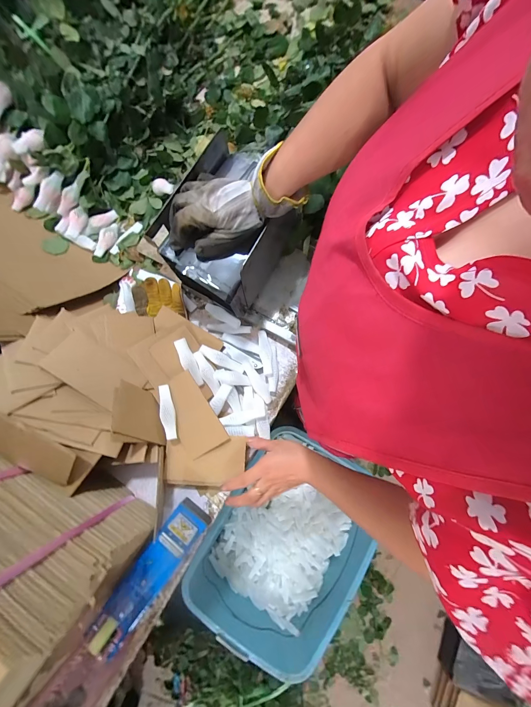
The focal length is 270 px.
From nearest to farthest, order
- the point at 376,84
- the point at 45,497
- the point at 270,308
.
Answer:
the point at 376,84
the point at 45,497
the point at 270,308

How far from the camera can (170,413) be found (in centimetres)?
46.9

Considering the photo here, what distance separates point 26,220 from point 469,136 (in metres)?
0.794

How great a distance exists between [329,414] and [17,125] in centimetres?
79.7

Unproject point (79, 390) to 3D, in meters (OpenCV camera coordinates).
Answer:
(-0.294, 0.059, 0.433)

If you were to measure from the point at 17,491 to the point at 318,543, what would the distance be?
38.98 inches

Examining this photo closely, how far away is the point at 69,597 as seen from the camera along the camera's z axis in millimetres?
289

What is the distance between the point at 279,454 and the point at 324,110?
460 millimetres

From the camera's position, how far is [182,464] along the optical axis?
477 millimetres

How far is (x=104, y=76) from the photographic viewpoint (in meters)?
0.534

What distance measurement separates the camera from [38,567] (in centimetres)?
29.4

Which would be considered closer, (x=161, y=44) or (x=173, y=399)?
(x=173, y=399)

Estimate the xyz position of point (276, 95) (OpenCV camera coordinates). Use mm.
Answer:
(26, -580, 614)

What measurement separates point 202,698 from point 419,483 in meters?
1.805

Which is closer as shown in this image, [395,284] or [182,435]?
[395,284]

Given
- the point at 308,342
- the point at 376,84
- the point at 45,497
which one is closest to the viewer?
the point at 308,342

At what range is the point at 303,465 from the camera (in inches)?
16.45

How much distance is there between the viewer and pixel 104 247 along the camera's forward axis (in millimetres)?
575

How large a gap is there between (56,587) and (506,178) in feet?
1.680

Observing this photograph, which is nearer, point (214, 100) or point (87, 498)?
point (87, 498)

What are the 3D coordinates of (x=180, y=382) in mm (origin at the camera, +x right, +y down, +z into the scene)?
(-149, 51, 480)

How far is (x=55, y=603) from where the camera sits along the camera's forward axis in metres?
0.277

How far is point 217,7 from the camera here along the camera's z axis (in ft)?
2.109
